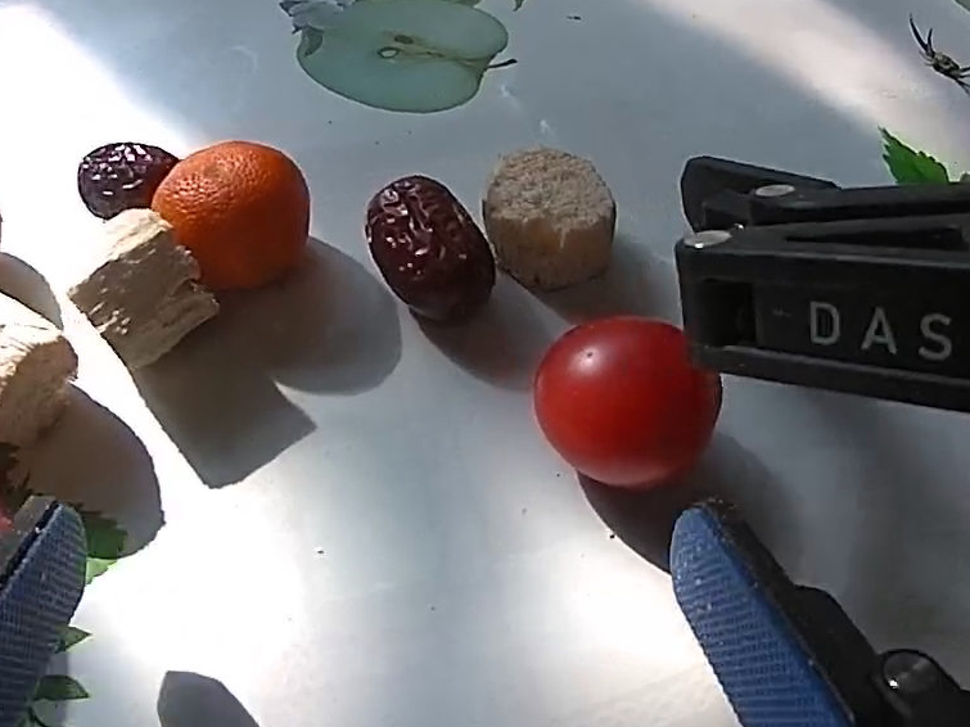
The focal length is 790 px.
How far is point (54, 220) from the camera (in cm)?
18.1
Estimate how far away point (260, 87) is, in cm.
20.7
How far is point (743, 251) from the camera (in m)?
0.099
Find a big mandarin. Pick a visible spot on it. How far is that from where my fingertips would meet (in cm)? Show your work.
Where the fingertips would meet: at (379, 491), depth ≈ 13.1 cm
Big mandarin: at (238, 206), depth ≈ 15.0 cm
Ahead = object depth − fingertip depth = 15.0 − 13.1 = 1.9 cm
Right of the fingertips ≈ -2.7 cm
Down from the fingertips ≈ -5.0 cm
Distance = √(ahead² + right² + down²) = √(1.9² + (-2.7)² + (-5.0)²) = 6.0 cm
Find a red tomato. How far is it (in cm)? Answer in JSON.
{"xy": [623, 403], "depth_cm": 12.1}
